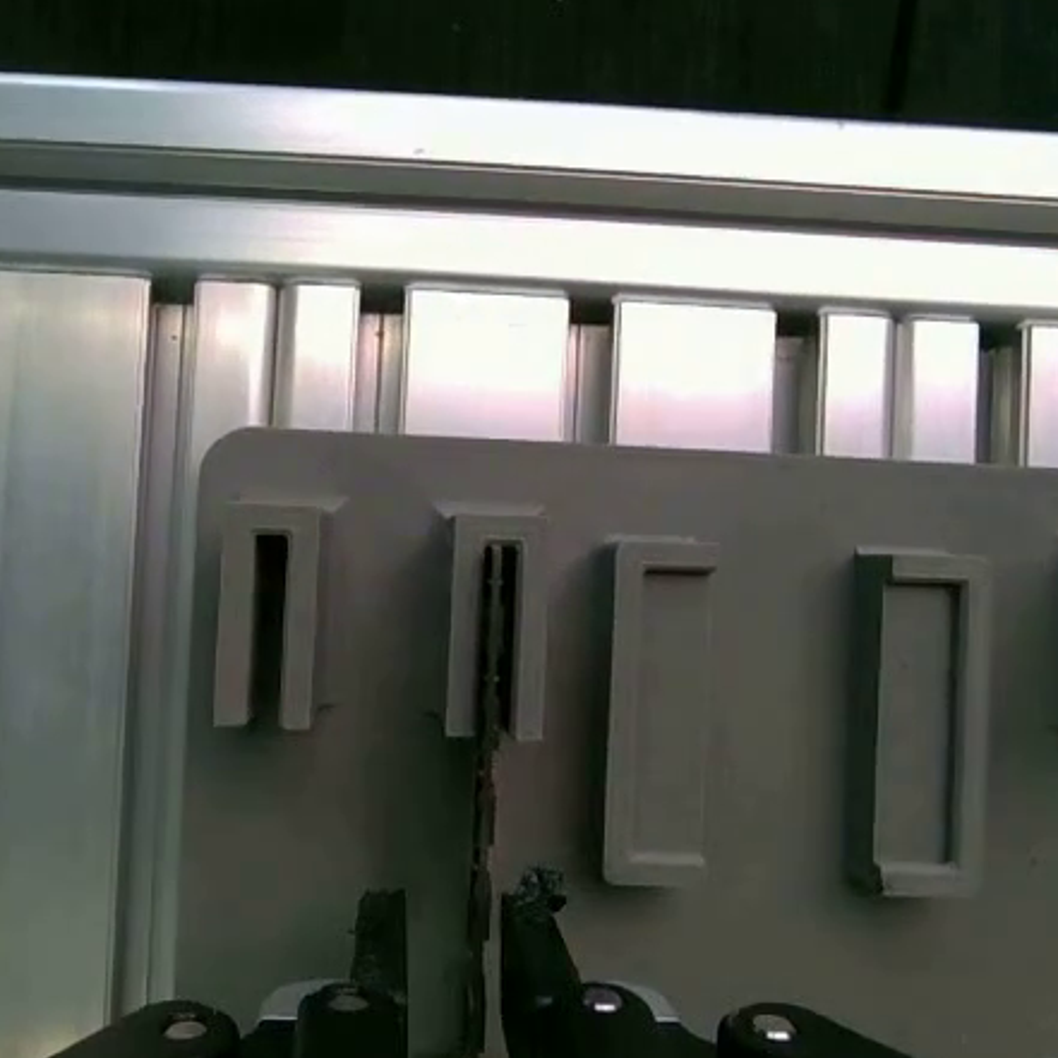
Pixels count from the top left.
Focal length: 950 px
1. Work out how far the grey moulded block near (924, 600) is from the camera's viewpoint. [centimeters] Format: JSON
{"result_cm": 16.3}
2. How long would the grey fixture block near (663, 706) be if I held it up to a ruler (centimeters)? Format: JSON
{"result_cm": 5.9}
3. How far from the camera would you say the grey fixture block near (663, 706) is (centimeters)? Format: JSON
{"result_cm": 16.3}
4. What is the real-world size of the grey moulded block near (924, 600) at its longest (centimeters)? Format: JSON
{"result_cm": 5.9}
